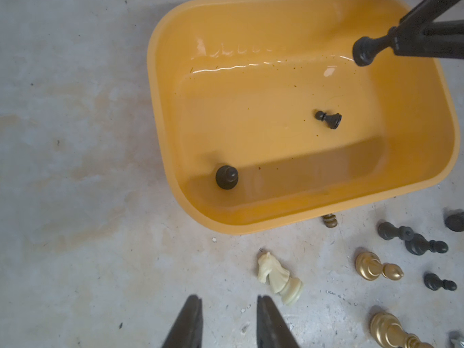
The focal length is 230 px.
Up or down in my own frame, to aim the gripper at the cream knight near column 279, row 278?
Down.

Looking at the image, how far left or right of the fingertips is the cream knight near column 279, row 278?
5.0 centimeters to the right.

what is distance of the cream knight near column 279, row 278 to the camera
Roughly 20.0 centimeters.

